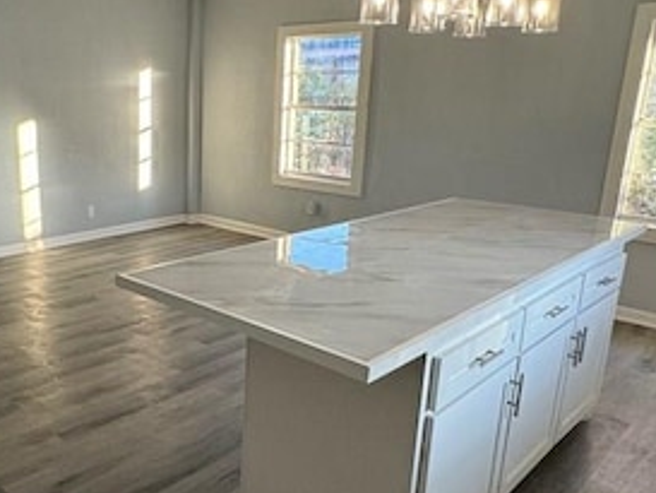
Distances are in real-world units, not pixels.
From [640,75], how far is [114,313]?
3.69 meters

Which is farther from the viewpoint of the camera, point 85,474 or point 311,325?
point 85,474

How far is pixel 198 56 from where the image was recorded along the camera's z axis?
21.5ft

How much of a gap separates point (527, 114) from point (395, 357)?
3726 millimetres

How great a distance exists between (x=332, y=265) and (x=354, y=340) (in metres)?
0.67

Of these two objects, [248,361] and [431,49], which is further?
[431,49]

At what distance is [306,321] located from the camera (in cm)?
161

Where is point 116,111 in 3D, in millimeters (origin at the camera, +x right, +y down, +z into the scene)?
(-2163, -1353, 5941)

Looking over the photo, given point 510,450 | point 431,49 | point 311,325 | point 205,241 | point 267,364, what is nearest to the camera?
point 311,325

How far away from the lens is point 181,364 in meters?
3.37

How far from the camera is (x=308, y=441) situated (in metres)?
1.96

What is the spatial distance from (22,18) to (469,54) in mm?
3659

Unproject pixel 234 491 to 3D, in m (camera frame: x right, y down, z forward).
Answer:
(-0.38, 0.94, 2.35)

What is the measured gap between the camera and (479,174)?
16.6 ft

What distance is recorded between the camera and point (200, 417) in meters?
2.86

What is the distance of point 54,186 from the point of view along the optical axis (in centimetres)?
550

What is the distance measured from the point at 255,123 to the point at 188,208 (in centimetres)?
137

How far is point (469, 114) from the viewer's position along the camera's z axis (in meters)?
5.04

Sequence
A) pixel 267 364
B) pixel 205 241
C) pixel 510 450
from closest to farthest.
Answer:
pixel 267 364 < pixel 510 450 < pixel 205 241

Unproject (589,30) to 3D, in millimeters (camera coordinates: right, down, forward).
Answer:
(1610, -1403, 4514)

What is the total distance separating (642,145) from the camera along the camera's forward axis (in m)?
4.54

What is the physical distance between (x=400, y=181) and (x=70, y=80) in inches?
123

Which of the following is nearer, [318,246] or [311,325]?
[311,325]
